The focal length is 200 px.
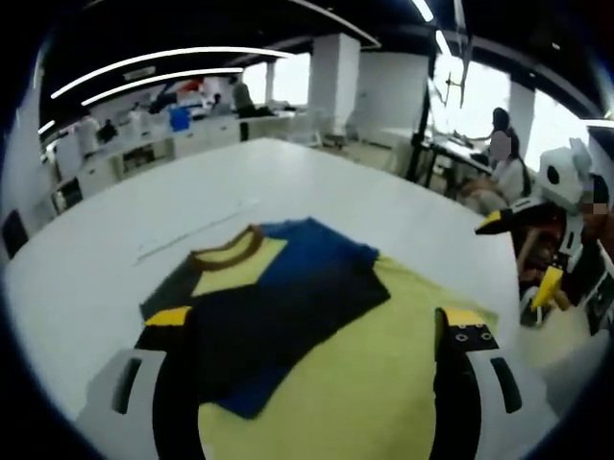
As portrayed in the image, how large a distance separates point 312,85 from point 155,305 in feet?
16.138

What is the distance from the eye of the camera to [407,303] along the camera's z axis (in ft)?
0.767

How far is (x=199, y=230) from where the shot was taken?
345 millimetres

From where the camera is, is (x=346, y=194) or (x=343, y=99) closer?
(x=346, y=194)

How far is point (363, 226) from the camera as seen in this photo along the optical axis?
1.239 ft

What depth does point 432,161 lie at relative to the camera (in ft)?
4.814

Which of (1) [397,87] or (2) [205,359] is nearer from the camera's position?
(2) [205,359]

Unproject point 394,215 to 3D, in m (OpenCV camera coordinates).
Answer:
(0.190, -0.031, 0.417)

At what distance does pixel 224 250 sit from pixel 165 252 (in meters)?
0.115

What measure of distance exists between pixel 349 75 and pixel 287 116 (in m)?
2.342

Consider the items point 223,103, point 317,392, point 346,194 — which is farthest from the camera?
point 223,103

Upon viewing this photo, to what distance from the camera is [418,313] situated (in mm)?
220

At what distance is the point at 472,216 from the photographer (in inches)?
17.35

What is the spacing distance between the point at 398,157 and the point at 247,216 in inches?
76.83

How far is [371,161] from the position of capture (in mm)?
3301

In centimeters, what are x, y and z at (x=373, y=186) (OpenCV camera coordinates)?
(18.3, -11.9, 53.6)

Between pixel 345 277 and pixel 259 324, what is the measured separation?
12.8 cm

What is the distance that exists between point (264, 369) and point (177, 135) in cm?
218.5

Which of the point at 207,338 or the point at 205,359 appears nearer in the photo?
the point at 205,359

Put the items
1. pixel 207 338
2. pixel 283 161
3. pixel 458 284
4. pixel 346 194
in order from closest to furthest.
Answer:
1. pixel 207 338
2. pixel 458 284
3. pixel 346 194
4. pixel 283 161

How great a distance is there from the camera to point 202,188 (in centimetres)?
48.9

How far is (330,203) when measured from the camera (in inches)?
17.58

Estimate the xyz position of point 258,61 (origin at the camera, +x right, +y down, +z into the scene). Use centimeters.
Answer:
(-151.5, -505.2, 449.6)
